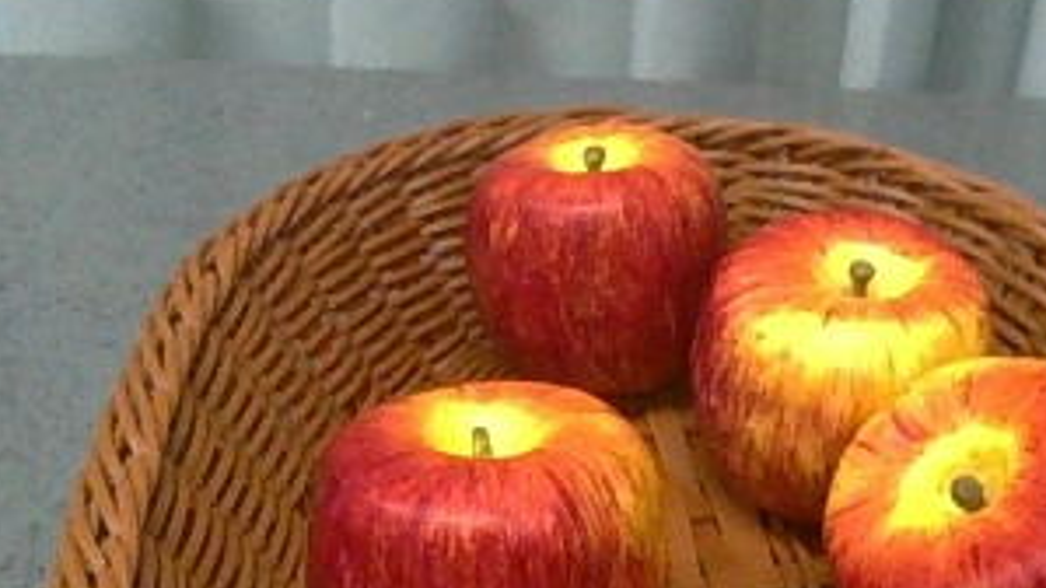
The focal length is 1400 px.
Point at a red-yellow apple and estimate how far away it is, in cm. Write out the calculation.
Pixel: (830, 309)
Endpoints: (711, 452), (926, 228)
Apparent size = √((926 - 711)² + (452 - 228)²) = 310 px
True size ≈ 7.4 cm
Depth = focal length · true size / apparent size = 1400 · 7.4 / 310 = 33.4 cm
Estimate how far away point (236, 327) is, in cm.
33.5
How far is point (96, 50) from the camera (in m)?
0.667
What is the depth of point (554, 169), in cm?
35.7
